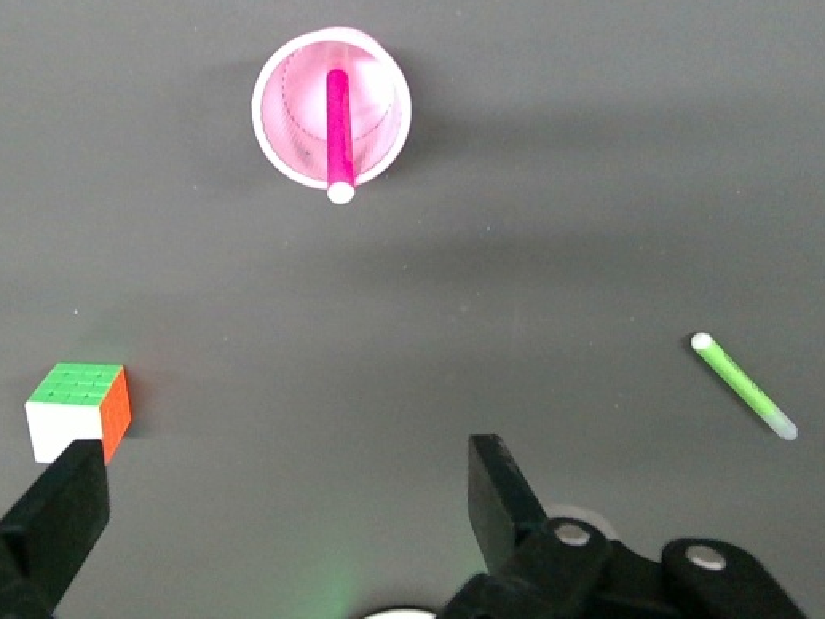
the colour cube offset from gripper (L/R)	18.5cm to the left
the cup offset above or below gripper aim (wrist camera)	12.8cm up
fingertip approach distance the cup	27.6cm
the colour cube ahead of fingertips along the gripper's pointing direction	31.2cm
